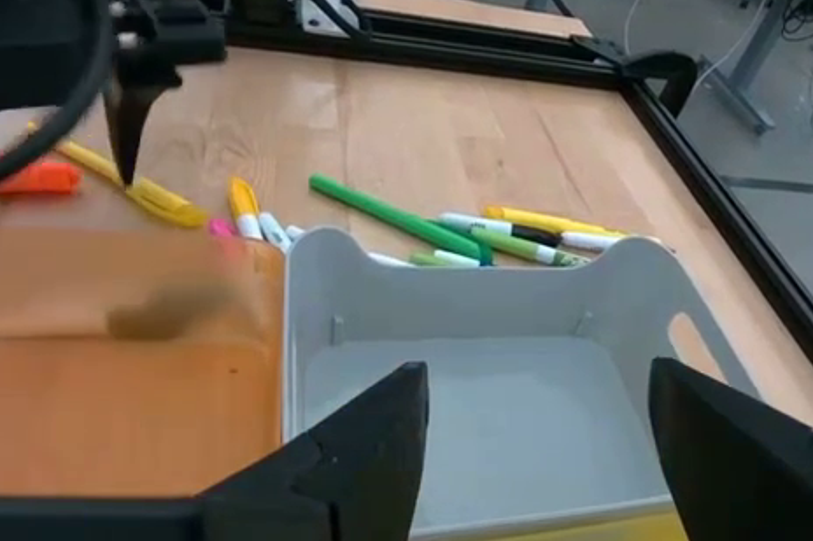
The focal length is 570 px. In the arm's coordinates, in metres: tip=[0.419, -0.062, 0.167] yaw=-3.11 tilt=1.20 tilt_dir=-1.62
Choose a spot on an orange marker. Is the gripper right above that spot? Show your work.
Orange marker: pixel (49, 177)
Spot straight below the gripper: below the image
Gap right in the image: about -0.241 m
Gap up in the image: about 0.219 m
Image right, in the arm's axes = (cos(yaw), sin(yaw)) = (cos(-3.11), sin(-3.11)) = (-1.000, -0.032)
Image up, in the arm's axes = (-sin(yaw), cos(yaw)) = (0.032, -1.000)
Move = gap right * image right + gap up * image up = -0.241 * (-1.000, -0.032) + 0.219 * (0.032, -1.000) = (0.248, -0.211) m
Goal = tip + move = (0.419, -0.062) + (0.248, -0.211) = (0.667, -0.273) m
Length of the move = sqrt(0.248^2 + (-0.211)^2) = 0.326 m
Lined up (within 0.02 m)? 0.326 >= 0.02, so no
